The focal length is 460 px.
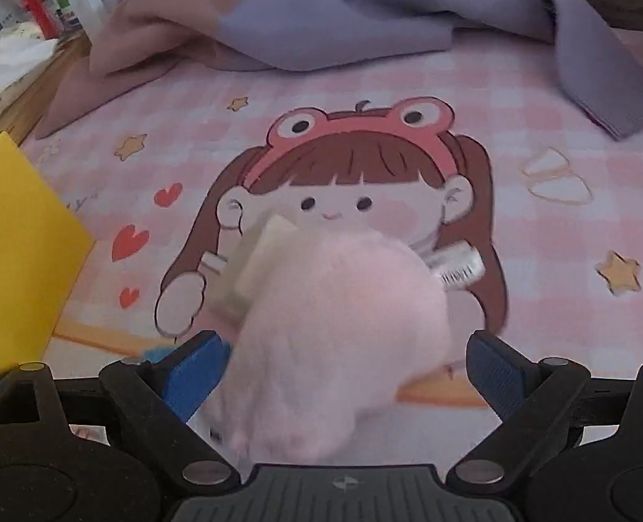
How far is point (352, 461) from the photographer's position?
0.20 m

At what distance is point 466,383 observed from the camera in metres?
0.20

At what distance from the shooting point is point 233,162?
13.56 inches

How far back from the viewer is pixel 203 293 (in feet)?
0.91

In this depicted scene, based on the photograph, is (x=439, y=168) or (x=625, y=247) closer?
(x=625, y=247)

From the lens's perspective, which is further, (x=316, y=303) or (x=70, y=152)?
(x=70, y=152)

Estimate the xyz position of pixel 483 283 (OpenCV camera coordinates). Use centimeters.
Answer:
(8.5, 1.3, 23.3)

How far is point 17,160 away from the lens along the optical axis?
0.839 ft

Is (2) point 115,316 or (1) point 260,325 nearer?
(1) point 260,325

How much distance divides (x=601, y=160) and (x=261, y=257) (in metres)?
0.22

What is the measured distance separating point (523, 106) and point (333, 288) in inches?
8.95

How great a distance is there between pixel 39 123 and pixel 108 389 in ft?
1.90

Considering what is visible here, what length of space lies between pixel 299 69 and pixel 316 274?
0.886 feet

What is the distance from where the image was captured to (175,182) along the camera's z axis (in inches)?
13.75

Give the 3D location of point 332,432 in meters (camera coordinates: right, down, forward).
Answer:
(0.004, 0.065, 0.167)

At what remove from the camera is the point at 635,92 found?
26.9 centimetres

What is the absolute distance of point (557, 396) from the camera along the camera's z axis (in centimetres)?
7.5

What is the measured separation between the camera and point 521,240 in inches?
9.46

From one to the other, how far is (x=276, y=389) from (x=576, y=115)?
0.27 m

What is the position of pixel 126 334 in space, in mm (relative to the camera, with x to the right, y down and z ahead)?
(-124, 48, 275)

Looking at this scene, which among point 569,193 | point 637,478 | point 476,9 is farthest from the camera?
point 476,9

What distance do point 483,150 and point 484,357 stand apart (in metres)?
0.21

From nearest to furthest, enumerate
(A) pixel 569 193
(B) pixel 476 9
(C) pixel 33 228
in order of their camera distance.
(A) pixel 569 193 < (C) pixel 33 228 < (B) pixel 476 9
